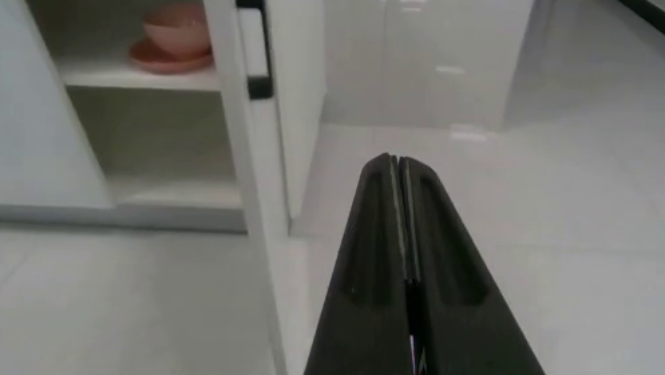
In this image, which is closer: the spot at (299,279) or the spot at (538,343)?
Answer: The spot at (538,343).
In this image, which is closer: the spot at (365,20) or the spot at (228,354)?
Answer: The spot at (228,354).
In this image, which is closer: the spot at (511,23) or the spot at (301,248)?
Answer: The spot at (301,248).
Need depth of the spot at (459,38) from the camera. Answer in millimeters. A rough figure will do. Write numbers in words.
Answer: One thousand two hundred forty-two millimetres.
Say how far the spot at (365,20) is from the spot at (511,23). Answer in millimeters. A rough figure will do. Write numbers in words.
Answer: Four hundred sixteen millimetres.
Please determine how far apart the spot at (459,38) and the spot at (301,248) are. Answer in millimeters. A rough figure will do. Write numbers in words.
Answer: Seven hundred fifty-nine millimetres.
